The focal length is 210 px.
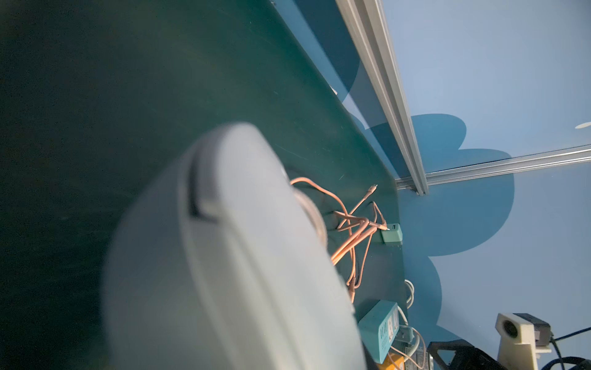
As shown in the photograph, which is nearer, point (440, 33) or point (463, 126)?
point (440, 33)

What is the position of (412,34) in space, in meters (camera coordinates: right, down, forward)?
(0.159, -0.204, 0.273)

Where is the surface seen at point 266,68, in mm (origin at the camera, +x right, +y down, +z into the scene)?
(-24, -116, 194)

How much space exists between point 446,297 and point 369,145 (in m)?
0.547

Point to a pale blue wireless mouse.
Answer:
[230,256]

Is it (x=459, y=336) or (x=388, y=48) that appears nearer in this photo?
(x=388, y=48)

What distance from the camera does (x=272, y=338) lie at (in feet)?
0.231

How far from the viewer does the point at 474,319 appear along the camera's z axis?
62.3cm

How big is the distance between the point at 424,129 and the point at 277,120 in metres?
0.420

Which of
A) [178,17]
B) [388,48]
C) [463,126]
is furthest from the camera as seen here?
[463,126]

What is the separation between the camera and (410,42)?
28.2cm

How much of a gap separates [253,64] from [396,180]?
2.188ft

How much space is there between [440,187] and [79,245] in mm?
857

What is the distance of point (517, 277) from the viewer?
1.902ft

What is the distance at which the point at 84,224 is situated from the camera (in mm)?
84

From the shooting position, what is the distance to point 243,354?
0.066 metres

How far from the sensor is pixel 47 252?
7.6 centimetres

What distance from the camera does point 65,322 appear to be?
0.078 meters
